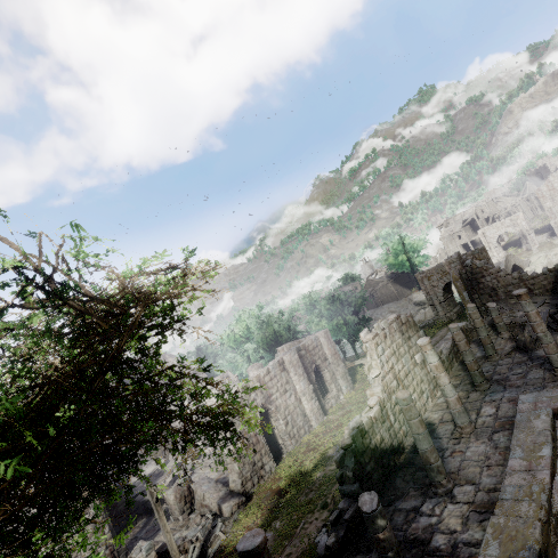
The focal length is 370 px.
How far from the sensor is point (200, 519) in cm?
2236

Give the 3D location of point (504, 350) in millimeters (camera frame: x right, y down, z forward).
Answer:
(13234, 4182, 20559)

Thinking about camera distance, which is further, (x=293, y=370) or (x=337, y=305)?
(x=337, y=305)

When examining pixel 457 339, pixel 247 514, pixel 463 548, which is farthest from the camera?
pixel 247 514

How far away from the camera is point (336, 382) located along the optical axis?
32342mm

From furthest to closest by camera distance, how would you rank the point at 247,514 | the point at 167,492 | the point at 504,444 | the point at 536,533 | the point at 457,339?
the point at 167,492 > the point at 247,514 > the point at 457,339 > the point at 504,444 > the point at 536,533

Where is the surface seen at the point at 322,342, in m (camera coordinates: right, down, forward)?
(4.02, 5.61, 32.75)

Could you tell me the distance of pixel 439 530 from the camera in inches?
428

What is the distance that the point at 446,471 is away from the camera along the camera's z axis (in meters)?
13.2

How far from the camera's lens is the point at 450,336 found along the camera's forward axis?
23.4 metres

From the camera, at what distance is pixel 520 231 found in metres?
58.0

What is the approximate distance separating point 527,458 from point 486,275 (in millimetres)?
18824

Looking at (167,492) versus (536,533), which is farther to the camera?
(167,492)

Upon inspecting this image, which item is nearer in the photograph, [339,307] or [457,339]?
[457,339]

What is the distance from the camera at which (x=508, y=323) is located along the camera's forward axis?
931 inches

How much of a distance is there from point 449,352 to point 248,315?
35.3m

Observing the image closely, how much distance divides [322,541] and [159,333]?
38.7 feet

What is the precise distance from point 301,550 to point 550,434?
1105 cm

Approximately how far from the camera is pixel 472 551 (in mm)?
9668

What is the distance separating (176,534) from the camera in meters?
23.6

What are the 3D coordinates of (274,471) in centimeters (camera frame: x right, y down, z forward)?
(-13, 1247, 2494)

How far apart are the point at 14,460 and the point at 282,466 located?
25.8m

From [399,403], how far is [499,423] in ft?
16.8
